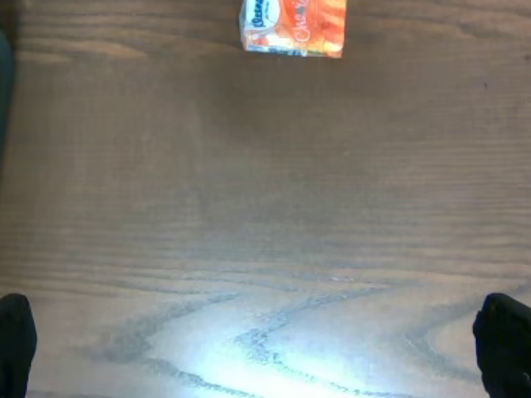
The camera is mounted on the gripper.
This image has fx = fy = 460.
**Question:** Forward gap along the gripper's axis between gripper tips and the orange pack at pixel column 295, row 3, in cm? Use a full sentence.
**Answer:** Only counting the approach direction, the orange pack at pixel column 295, row 3 is forward of the fingertip plane by 27.3 centimeters.

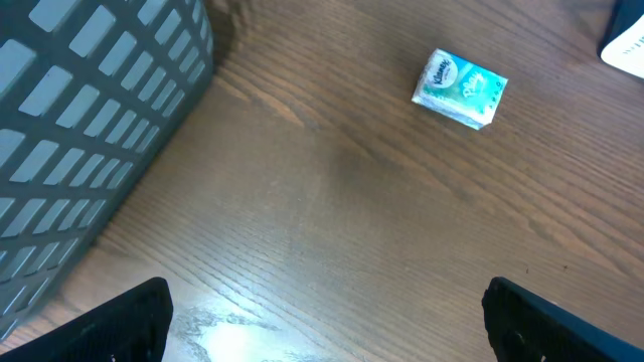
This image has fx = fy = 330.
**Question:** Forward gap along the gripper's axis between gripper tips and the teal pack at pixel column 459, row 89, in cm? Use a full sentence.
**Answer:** Only counting the approach direction, the teal pack at pixel column 459, row 89 is forward of the fingertip plane by 24.3 centimeters.

